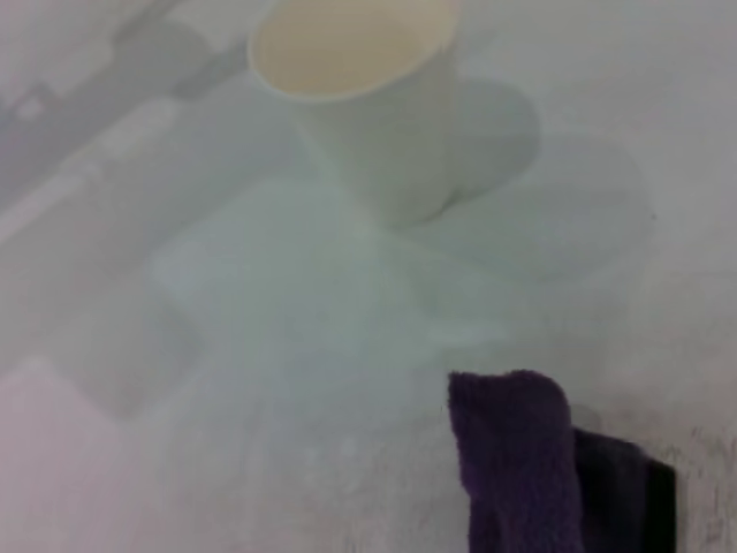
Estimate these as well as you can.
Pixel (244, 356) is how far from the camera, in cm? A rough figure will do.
29 cm or so.
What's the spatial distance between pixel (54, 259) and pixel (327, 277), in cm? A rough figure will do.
That's roughly 15 cm.
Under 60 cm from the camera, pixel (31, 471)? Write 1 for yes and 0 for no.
1
